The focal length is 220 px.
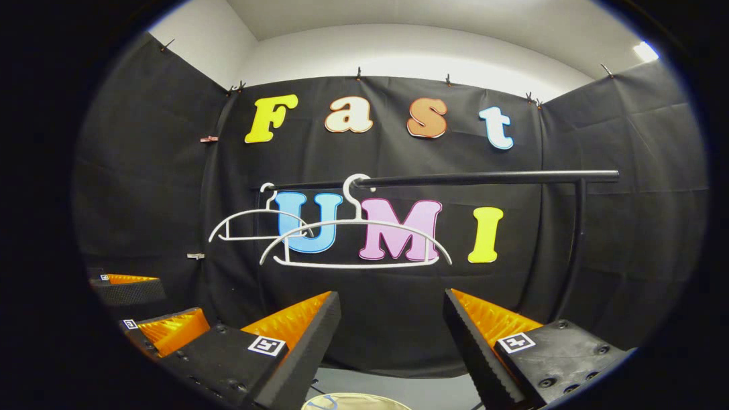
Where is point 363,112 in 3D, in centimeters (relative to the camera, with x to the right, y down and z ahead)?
(-1.7, -51.5, 97.5)

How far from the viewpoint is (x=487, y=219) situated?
858mm

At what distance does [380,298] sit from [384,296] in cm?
2.1

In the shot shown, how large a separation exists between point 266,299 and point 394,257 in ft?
2.301

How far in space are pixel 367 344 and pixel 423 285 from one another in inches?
18.83

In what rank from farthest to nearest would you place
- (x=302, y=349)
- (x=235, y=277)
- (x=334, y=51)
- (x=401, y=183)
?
1. (x=334, y=51)
2. (x=235, y=277)
3. (x=401, y=183)
4. (x=302, y=349)

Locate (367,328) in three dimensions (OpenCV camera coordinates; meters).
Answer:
(-0.006, 0.673, 0.873)

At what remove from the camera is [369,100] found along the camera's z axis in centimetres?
98.1

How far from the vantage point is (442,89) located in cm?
97.8

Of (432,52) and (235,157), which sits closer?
(235,157)

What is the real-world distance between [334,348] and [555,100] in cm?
214.0

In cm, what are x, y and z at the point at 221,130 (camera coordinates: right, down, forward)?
(-81.6, -45.3, 93.6)

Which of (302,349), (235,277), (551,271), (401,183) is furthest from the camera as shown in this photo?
(235,277)

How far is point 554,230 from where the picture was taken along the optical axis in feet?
2.500

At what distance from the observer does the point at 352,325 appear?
0.879m

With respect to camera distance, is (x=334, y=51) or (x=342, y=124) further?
(x=334, y=51)

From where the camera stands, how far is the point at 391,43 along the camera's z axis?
119.9 cm

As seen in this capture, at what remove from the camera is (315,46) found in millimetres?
1150

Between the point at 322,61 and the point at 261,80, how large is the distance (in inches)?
16.81

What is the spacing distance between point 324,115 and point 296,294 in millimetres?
994

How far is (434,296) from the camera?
85.2cm

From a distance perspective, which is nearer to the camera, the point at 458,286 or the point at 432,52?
the point at 458,286

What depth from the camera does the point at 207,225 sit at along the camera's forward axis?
2.949ft
